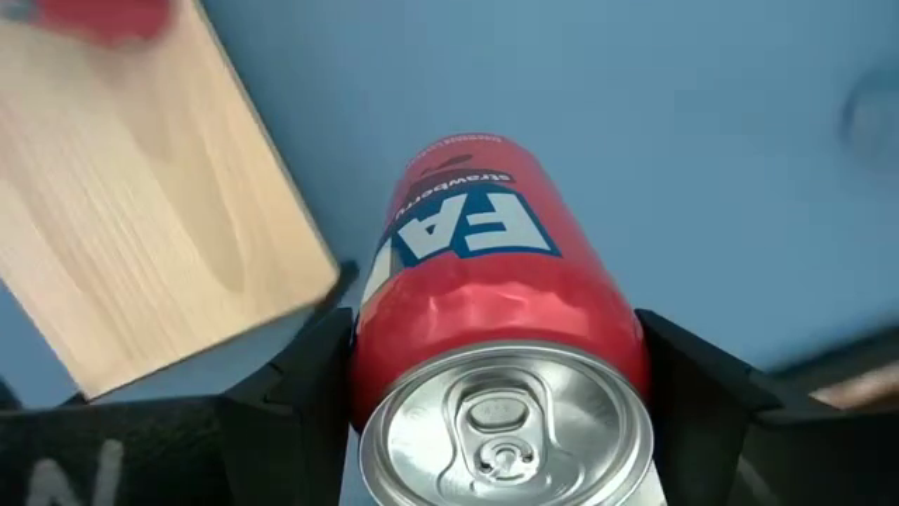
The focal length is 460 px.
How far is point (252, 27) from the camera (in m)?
0.29
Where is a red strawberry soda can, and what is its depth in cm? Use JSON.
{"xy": [500, 363], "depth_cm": 7.5}
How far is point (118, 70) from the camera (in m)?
0.25
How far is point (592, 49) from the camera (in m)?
0.29
